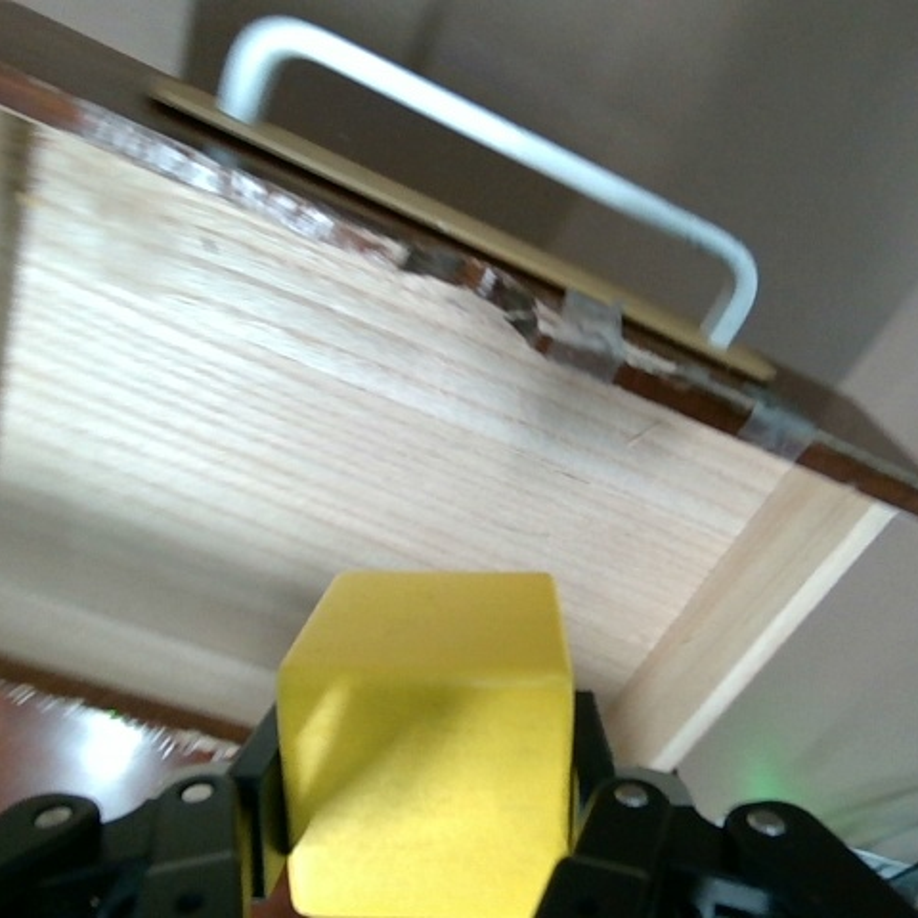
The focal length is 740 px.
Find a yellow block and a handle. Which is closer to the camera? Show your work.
Yellow block: pixel (429, 689), depth ≈ 12.4 cm
Handle: pixel (276, 39), depth ≈ 19.4 cm
Depths: 12.4 < 19.4
Closer: yellow block
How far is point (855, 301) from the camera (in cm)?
37.0
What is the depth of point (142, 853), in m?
0.11
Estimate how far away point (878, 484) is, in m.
0.22
